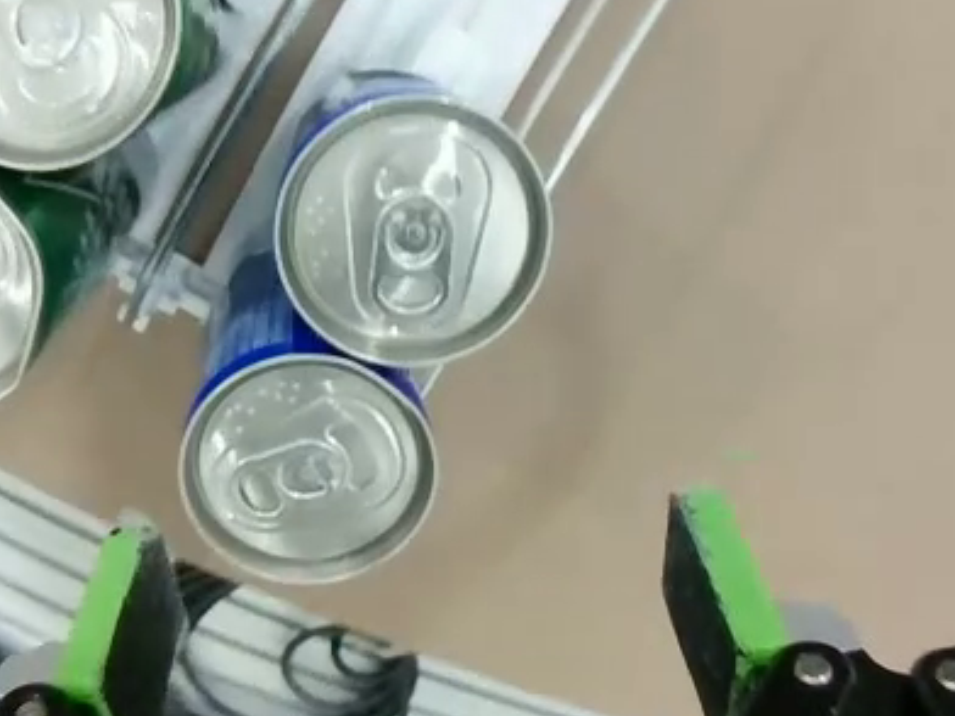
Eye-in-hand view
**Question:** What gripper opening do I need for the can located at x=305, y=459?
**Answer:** Approximately 5.4 cm

